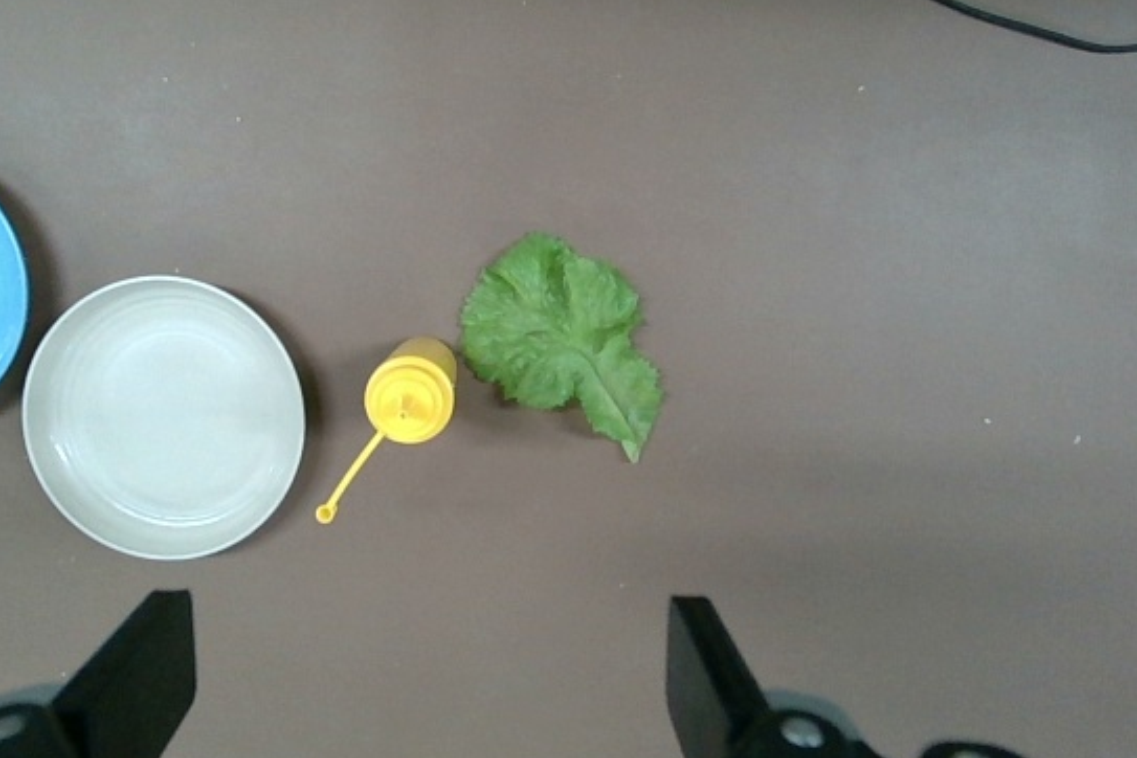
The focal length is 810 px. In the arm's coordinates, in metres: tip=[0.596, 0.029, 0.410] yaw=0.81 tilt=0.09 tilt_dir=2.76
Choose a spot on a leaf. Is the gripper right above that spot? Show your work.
Leaf: at (553, 315)
Spot straight below the gripper: (489, 383)
Offset right in the image: about 0.045 m
Offset up in the image: about 0.047 m
Image right, in the arm's axes = (cos(yaw), sin(yaw)) = (cos(0.81), sin(0.81)) = (0.689, 0.724)
Image up, in the arm's axes = (-sin(yaw), cos(yaw)) = (-0.724, 0.689)
Move = offset right * image right + offset up * image up = 0.045 * (0.689, 0.724) + 0.047 * (-0.724, 0.689) = (-0.003, 0.065) m
New position = tip + move = (0.596, 0.029) + (-0.003, 0.065) = (0.593, 0.094) m
Length of the move = sqrt((-0.003)^2 + 0.065^2) = 0.065 m
Lined up (within 0.02 m)? 0.065 >= 0.02, so no
